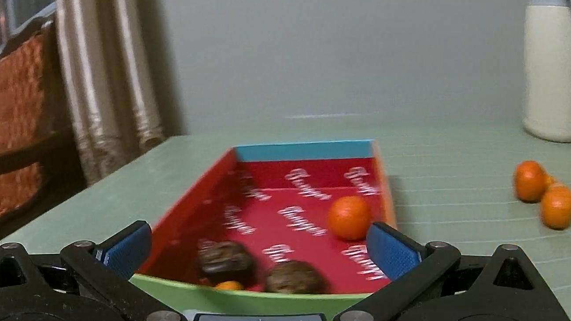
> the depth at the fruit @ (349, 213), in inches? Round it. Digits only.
11
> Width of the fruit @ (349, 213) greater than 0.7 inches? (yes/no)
Yes
